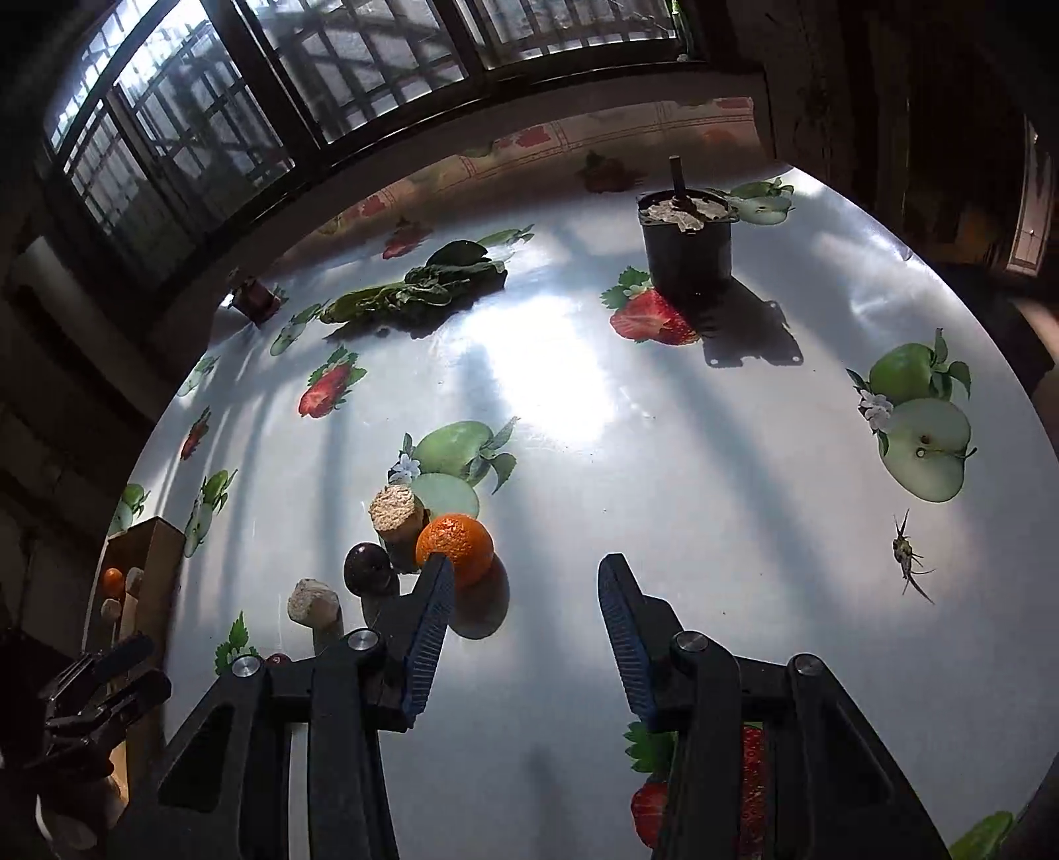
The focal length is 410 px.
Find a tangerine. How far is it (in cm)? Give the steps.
Location: (457, 536)
Opposite edges: (423, 529), (490, 565)
Size in pixels = √((490 - 423)² + (565 - 529)²) = 76 px
Actual size ≈ 3.1 cm
Depth = focal length × actual size / size in pixels = 410 × 3.1 / 76 = 16.7 cm
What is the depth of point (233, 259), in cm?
104.6
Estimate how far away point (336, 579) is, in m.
0.197
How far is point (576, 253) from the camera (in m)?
0.299
